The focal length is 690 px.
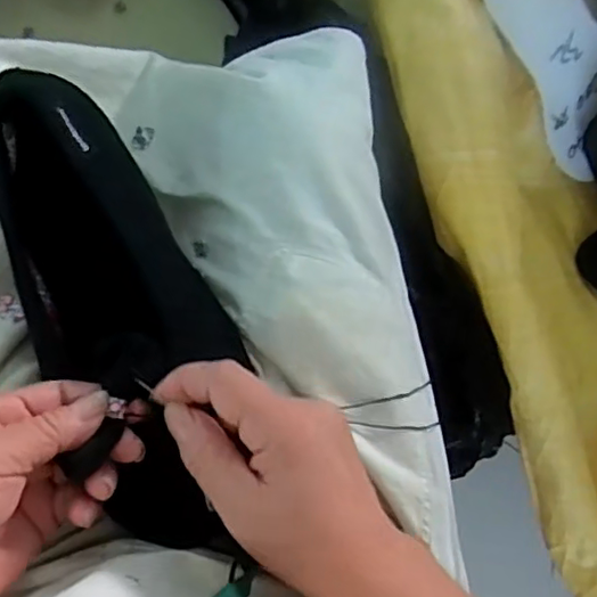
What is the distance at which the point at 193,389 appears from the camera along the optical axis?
31.4cm

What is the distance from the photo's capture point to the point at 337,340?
37.6cm

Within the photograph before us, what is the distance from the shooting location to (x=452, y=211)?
0.58 metres

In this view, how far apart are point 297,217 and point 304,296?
0.05 m

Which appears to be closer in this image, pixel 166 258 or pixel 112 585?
pixel 112 585

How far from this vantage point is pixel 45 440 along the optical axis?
0.31m

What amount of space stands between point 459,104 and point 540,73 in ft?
0.60

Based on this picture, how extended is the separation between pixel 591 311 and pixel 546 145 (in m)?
0.19

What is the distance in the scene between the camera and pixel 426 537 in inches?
14.96

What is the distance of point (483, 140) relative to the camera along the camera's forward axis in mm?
604

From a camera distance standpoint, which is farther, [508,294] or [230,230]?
[508,294]

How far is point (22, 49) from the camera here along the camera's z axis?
414mm

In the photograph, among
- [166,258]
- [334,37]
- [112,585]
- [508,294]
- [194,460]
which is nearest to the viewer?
[112,585]

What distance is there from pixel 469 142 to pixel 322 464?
38.6cm

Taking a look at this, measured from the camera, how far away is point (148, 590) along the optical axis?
30.0 cm

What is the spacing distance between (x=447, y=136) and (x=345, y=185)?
0.22 metres

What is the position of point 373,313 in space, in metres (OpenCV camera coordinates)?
(0.043, 0.009, 0.392)

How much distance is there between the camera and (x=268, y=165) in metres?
0.38

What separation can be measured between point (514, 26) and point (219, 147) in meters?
0.45

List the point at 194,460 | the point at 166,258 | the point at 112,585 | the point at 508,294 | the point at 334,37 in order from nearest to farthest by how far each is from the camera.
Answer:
1. the point at 112,585
2. the point at 194,460
3. the point at 166,258
4. the point at 334,37
5. the point at 508,294

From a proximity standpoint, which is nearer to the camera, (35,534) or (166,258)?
(35,534)

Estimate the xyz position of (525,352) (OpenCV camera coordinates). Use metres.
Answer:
(0.197, 0.047, 0.590)

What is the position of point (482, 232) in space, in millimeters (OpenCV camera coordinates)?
(157, -56, 581)
